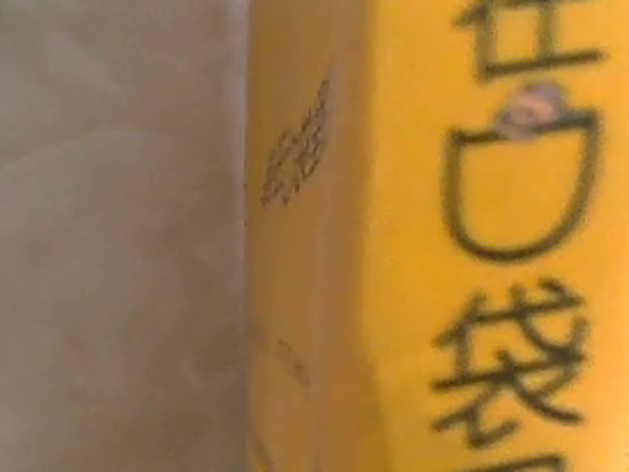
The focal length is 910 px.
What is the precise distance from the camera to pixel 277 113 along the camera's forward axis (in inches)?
4.97

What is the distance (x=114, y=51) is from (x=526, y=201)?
0.127 m

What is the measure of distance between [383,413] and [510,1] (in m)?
0.022

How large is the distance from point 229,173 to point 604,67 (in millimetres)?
136

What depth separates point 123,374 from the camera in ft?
0.524

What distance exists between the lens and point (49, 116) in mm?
152

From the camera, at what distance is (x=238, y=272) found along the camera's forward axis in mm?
179

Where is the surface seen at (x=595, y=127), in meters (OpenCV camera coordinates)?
(0.014, -0.005, 0.045)

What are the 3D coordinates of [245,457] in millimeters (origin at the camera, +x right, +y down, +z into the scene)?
(-13, 42, 172)

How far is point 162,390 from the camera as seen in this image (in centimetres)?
16.5

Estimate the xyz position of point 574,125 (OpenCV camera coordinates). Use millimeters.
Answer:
(13, -6, 45)

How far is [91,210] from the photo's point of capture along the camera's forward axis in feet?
0.514

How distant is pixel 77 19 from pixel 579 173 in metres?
0.127

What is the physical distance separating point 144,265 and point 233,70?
0.043 metres

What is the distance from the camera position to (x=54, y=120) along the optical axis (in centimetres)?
15.2

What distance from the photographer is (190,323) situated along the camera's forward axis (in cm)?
17.0

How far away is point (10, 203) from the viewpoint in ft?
0.481
